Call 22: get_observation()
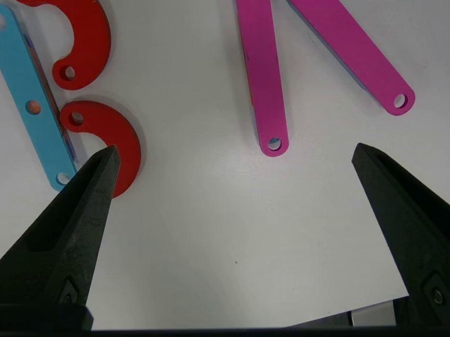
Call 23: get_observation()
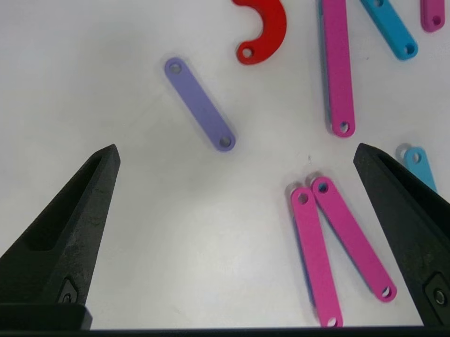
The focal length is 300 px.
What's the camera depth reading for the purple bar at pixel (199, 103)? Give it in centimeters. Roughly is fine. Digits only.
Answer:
24
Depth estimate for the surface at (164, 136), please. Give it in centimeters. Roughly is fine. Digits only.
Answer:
25
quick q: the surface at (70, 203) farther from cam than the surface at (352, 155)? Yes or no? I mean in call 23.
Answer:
no
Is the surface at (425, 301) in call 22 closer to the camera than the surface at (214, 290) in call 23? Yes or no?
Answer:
yes
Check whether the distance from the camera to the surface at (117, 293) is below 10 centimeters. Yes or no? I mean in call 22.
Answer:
no
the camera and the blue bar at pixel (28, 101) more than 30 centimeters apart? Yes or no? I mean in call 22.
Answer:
no
